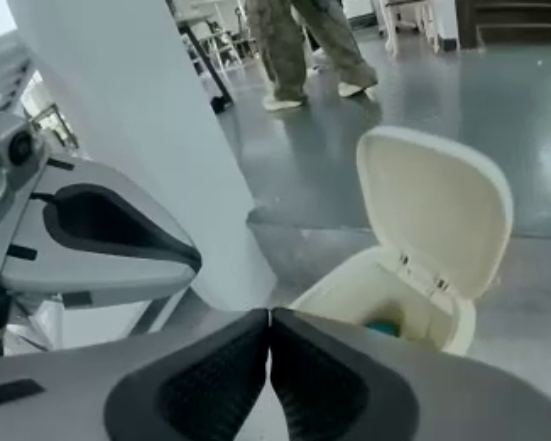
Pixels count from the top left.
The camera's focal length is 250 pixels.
Question: Between the surface at (266, 27) and the surface at (453, 36), which is at greater depth?
Answer: surface at (453, 36)

Question: Between the surface at (254, 157) and the surface at (166, 46), which is at greater depth?
Answer: surface at (254, 157)

Question: Between the surface at (247, 164) and the surface at (484, 352), which is at greater depth?
Answer: surface at (247, 164)

Question: Please tell me the depth of the surface at (65, 97) as seen from the camera. [centimeters] Leave out the unit.
Answer: 39.7

